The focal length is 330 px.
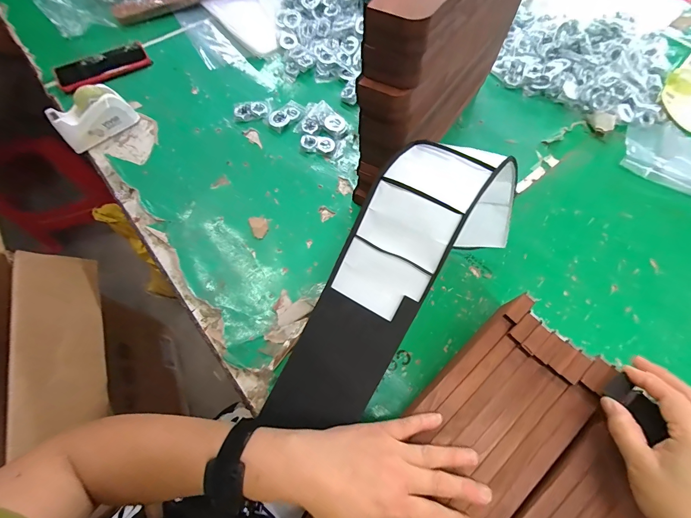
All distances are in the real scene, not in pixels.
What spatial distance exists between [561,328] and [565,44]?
1.816ft

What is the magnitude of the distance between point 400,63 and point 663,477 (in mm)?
398

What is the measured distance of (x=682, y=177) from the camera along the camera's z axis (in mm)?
520

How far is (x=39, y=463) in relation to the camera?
10.60 inches

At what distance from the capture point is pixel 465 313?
1.429 ft

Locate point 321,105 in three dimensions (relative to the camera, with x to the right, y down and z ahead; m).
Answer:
(-0.042, -0.271, 0.575)

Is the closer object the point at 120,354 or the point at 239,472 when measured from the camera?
the point at 239,472

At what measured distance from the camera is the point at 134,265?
106.9 centimetres

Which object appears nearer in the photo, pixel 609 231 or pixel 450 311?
pixel 450 311

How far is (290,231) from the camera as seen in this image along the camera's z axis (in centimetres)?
49.1

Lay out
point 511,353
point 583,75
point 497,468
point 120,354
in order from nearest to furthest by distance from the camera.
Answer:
point 497,468, point 511,353, point 583,75, point 120,354

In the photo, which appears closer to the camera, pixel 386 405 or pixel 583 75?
pixel 386 405

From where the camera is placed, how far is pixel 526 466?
1.043ft

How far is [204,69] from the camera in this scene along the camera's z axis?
2.116ft

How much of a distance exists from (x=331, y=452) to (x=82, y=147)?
0.612m

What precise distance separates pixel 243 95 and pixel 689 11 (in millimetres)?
997

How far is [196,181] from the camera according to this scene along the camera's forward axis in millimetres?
533

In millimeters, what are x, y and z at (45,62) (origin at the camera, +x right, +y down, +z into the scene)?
(-627, -411, 681)

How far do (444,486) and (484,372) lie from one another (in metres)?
0.116

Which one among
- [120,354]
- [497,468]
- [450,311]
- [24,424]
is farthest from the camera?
[120,354]

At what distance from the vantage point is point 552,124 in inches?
22.71

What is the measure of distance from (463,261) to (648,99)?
48.7 cm

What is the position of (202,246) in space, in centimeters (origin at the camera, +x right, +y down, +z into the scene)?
(-20.9, -1.8, 47.5)
